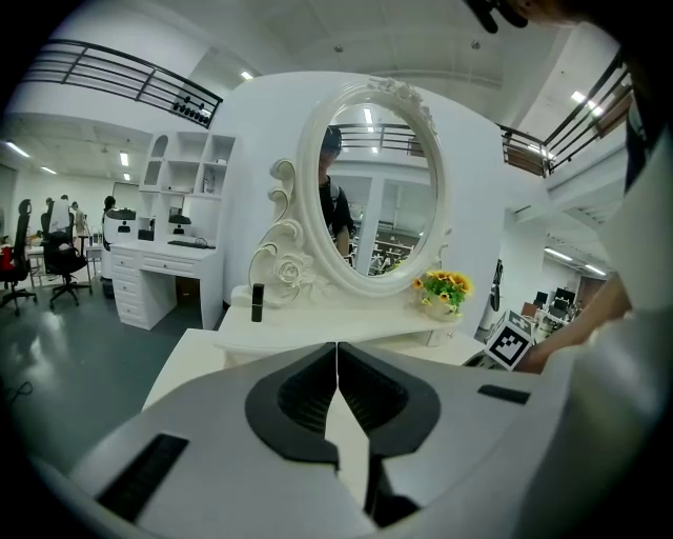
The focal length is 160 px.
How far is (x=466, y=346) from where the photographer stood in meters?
0.465

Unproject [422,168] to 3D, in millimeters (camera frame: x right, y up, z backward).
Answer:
(1529, 1727, -2342)

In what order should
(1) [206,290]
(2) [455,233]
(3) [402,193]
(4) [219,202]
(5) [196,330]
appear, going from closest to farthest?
(5) [196,330], (2) [455,233], (1) [206,290], (4) [219,202], (3) [402,193]

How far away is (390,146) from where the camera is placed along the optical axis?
242.5 cm

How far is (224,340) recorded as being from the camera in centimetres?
20.8

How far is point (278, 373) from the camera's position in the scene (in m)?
0.066

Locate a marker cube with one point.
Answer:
(510, 344)

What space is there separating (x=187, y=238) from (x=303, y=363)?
2.132 m

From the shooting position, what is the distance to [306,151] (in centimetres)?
28.9

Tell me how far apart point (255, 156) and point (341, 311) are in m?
1.739

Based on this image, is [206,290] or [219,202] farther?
[219,202]

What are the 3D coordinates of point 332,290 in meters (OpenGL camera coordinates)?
(-0.007, -0.059, -0.398)

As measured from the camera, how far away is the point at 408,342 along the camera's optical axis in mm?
468

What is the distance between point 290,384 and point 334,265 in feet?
1.036

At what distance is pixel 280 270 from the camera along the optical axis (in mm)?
320

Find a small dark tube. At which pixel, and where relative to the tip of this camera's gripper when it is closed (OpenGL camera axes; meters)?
[257, 301], offset (-0.154, -0.012, -0.166)

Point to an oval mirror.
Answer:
(368, 190)

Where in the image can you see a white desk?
(158,277)

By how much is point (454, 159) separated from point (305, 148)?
2.922ft

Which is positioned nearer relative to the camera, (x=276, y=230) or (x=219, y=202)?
(x=276, y=230)

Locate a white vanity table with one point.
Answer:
[189, 358]

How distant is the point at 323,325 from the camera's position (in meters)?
0.330
